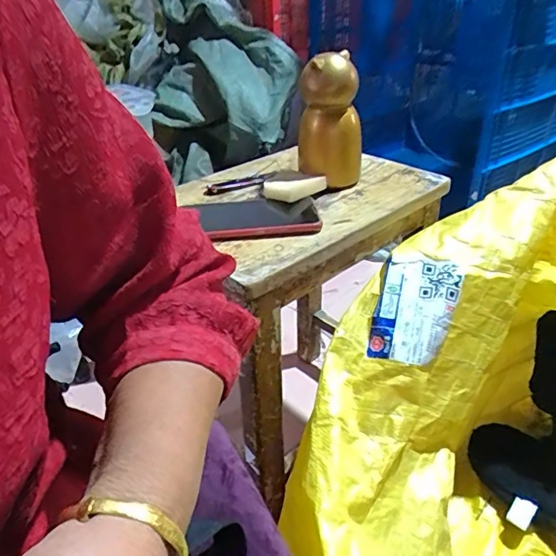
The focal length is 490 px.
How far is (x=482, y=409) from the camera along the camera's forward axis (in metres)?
0.785

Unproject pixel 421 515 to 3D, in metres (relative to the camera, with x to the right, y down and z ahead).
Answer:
(0.152, 0.252, 0.516)

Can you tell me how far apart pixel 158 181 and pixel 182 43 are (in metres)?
1.538

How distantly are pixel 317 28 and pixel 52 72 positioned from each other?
1709 mm

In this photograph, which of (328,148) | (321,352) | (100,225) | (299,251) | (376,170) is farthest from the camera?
(321,352)

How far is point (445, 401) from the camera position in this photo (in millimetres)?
557

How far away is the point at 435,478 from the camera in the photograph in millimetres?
546

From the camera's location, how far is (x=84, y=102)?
0.216m

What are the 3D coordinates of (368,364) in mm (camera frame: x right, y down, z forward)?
(102, 96, 543)

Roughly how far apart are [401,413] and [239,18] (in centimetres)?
146.1

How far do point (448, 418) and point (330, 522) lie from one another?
209 millimetres

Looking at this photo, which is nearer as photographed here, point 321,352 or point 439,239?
point 439,239

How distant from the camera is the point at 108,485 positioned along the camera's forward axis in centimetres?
17.5

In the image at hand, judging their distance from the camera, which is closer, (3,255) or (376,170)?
(3,255)

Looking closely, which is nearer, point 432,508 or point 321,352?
point 432,508

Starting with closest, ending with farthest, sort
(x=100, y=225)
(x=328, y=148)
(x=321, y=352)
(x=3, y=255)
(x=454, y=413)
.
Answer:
(x=3, y=255) → (x=100, y=225) → (x=454, y=413) → (x=328, y=148) → (x=321, y=352)

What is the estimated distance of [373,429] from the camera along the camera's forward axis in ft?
1.701

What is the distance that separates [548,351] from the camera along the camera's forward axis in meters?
0.663

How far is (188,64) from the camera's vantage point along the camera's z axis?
1.603 meters

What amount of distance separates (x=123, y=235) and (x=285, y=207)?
36.7 centimetres

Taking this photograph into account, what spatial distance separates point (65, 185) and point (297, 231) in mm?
330

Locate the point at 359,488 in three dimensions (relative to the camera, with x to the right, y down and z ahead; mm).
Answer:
(81, 209, 484)

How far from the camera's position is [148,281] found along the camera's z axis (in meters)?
0.258
